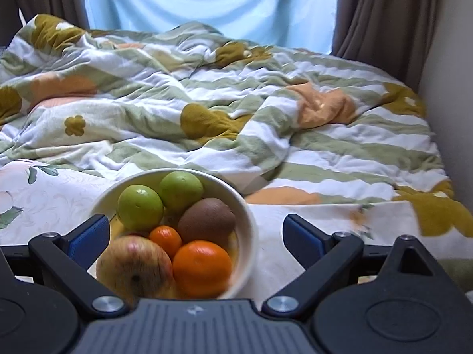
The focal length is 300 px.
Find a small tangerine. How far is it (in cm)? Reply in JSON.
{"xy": [166, 240], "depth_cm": 29.0}
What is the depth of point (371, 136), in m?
0.71
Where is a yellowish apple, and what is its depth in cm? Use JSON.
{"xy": [134, 267], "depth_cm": 23.7}
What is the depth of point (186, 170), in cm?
37.0
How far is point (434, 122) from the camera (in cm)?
85.5
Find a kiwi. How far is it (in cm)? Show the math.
Pixel: (207, 220)
Endpoints: (180, 218), (236, 225)
Size in the image = √((236 - 180)² + (225 - 218)²) = 56 px
True size ≈ 5.9 cm
Depth = focal length × true size / size in the image = 300 × 5.9 / 56 = 31.6 cm
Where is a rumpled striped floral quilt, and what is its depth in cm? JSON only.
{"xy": [190, 110], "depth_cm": 74.2}
